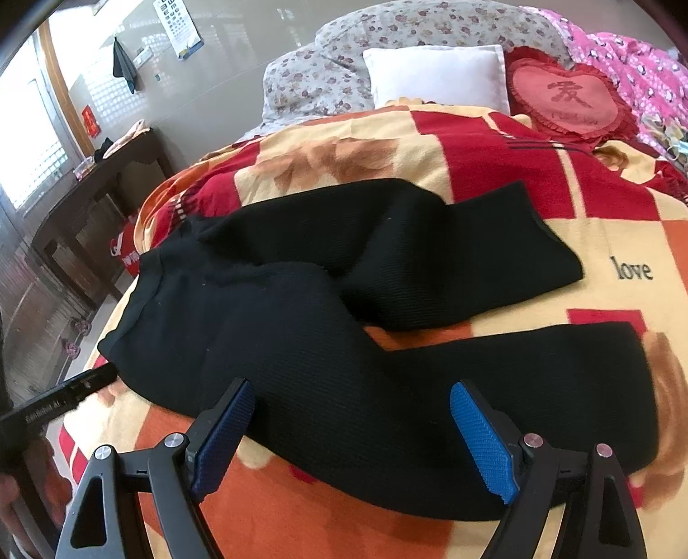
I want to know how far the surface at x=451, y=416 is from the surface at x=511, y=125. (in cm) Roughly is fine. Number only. 43
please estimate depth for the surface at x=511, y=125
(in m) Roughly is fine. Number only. 0.33
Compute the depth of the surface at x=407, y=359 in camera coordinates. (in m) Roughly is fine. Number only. 0.16
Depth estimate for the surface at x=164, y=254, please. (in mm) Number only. 321
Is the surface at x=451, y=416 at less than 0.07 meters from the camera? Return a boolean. false
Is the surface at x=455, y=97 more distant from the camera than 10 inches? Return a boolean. true
